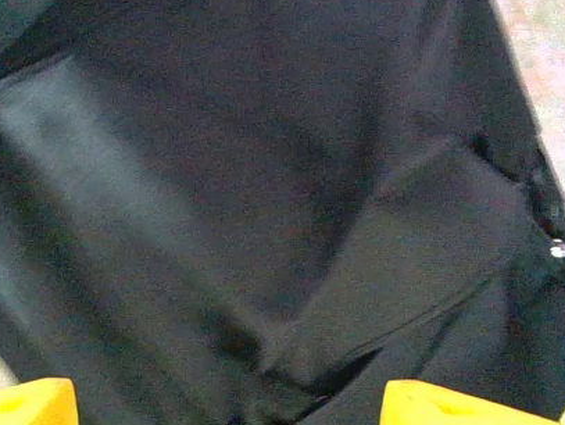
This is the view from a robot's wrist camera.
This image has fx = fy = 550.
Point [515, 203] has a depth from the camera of 22.1 cm.
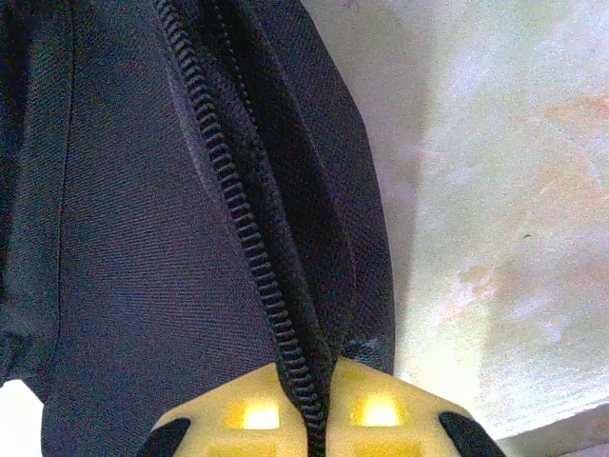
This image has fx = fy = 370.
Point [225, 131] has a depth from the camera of 7.6 cm.
